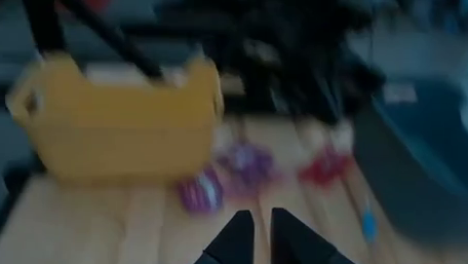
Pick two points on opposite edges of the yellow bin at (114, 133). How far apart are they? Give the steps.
Physical size ≈ 24.9 cm
Edge pixels: (13, 117), (218, 121)
Size in pixels = √((218 - 13)² + (121 - 117)²) = 205 px
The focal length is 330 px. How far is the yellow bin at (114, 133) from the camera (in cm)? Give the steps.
Depth = focal length · physical size / size in pixels = 330 · 24.9 / 205 = 40.1 cm
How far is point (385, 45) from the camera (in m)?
3.328
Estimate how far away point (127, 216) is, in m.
0.442
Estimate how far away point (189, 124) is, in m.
0.414
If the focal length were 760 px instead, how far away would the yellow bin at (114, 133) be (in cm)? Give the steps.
Depth = focal length · physical size / size in pixels = 760 · 24.9 / 205 = 92.3 cm
